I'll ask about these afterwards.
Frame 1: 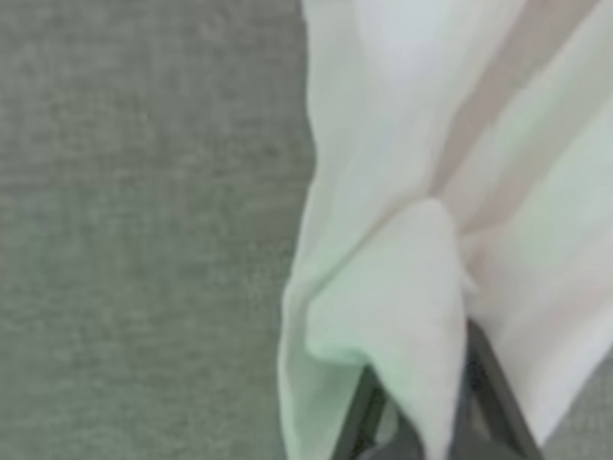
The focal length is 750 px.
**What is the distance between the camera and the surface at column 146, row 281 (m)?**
approximately 0.122 m

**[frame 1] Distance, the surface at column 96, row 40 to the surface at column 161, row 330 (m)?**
approximately 0.045 m

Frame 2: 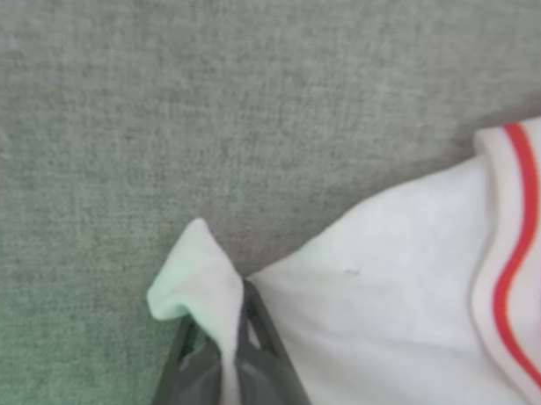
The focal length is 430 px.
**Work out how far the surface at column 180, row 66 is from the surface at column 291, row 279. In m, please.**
approximately 0.046 m

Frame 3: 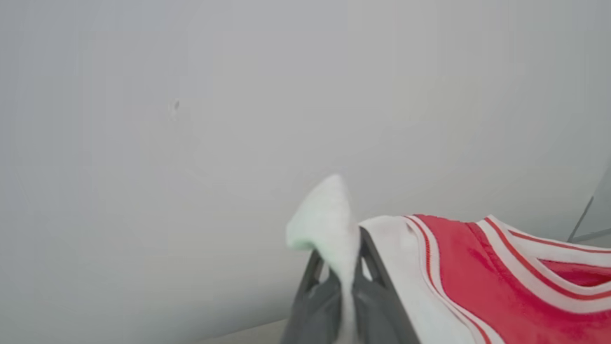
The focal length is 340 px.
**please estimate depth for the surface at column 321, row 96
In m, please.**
approximately 0.430 m

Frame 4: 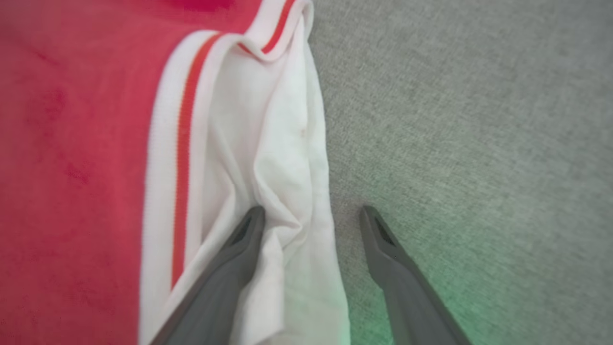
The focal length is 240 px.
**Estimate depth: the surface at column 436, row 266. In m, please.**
approximately 0.089 m

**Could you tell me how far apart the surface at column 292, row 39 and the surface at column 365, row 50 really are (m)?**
approximately 0.031 m

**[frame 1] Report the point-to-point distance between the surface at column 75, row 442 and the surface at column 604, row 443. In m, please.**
approximately 0.089 m

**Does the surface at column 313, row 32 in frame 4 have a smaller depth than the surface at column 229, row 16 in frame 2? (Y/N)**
N

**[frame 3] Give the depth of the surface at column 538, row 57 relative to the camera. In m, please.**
approximately 0.444 m

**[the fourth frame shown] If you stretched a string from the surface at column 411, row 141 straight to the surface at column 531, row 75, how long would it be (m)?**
approximately 0.059 m

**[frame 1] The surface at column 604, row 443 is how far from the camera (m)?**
approximately 0.127 m

